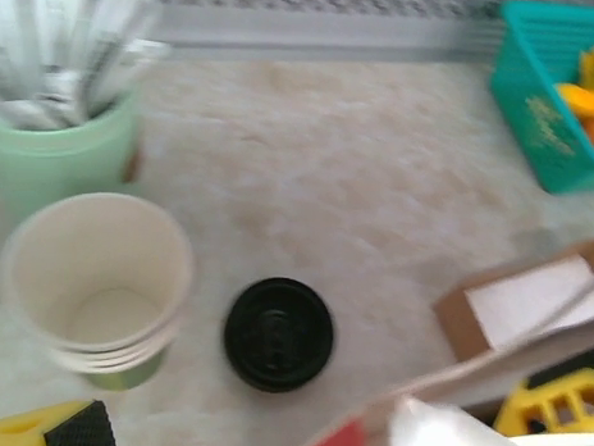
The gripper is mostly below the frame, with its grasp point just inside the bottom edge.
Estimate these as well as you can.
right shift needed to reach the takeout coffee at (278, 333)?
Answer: No.
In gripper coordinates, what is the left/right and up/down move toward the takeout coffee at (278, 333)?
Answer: Move 6.6 centimeters to the left and 17.3 centimeters down.
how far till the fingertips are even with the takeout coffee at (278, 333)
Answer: Around 27.0 centimeters to go.
